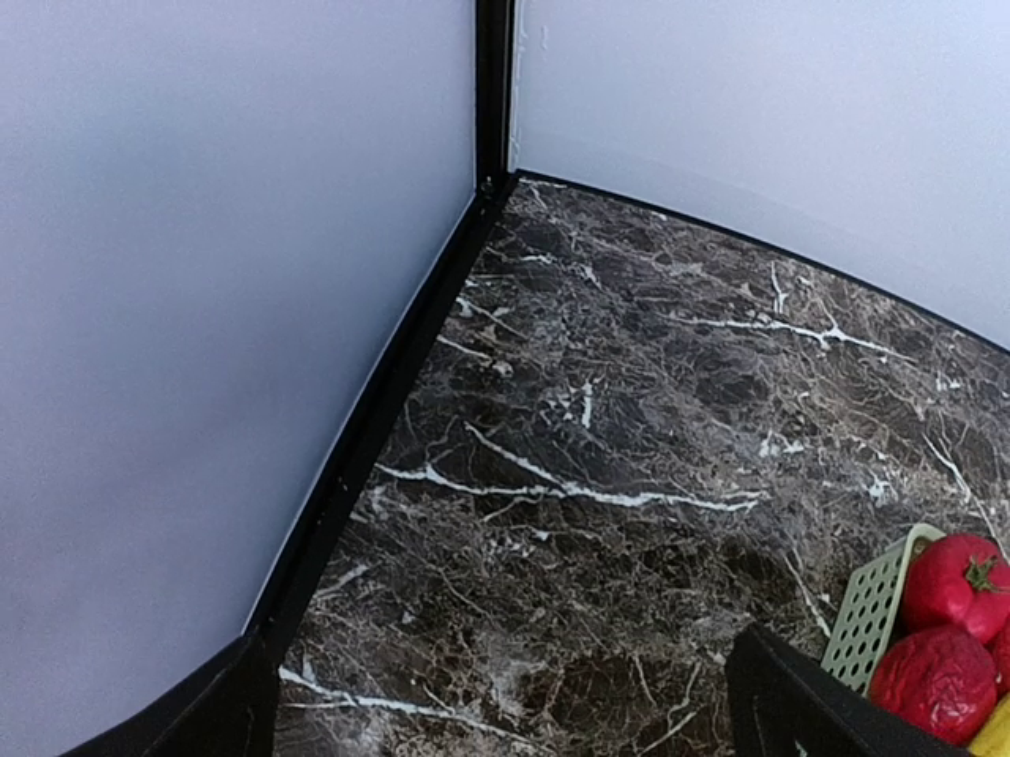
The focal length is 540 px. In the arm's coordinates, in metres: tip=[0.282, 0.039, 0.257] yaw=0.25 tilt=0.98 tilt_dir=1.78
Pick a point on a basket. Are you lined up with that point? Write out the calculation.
Basket: at (864, 626)
Where the gripper would land, going straight down: (482, 680)
Error right in the image: about 0.245 m
Error up in the image: about 0.001 m
Image right, in the arm's axes = (cos(yaw), sin(yaw)) = (cos(0.25), sin(0.25)) = (0.969, 0.247)
Image up, in the arm's axes = (-sin(yaw), cos(yaw)) = (-0.247, 0.969)
Move = error right * image right + error up * image up = 0.245 * (0.969, 0.247) + 0.001 * (-0.247, 0.969) = (0.237, 0.061) m
Goal = tip + move = (0.282, 0.039) + (0.237, 0.061) = (0.519, 0.100) m
Length of the move = sqrt(0.237^2 + 0.061^2) = 0.245 m
Lined up (within 0.02 m)? 0.245 >= 0.02, so no
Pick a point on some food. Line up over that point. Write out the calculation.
Food: at (944, 576)
Where the gripper would land, going straight down: (482, 680)
Error right in the image: about 0.260 m
Error up in the image: about 0.015 m
Image right, in the arm's axes = (cos(yaw), sin(yaw)) = (cos(0.25), sin(0.25)) = (0.969, 0.247)
Image up, in the arm's axes = (-sin(yaw), cos(yaw)) = (-0.247, 0.969)
Move = error right * image right + error up * image up = 0.260 * (0.969, 0.247) + 0.015 * (-0.247, 0.969) = (0.248, 0.079) m
Goal = tip + move = (0.282, 0.039) + (0.248, 0.079) = (0.530, 0.118) m
Length of the move = sqrt(0.248^2 + 0.079^2) = 0.260 m
Lined up already (within 0.02 m)? 0.260 >= 0.02, so no
